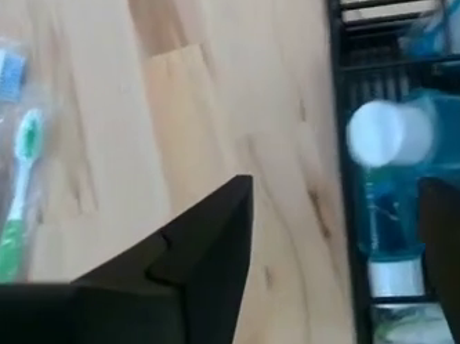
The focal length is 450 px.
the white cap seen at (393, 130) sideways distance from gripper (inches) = 1 right
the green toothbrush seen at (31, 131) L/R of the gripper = left
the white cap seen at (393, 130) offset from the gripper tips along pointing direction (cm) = 5
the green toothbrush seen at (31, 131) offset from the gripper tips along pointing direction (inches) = 6
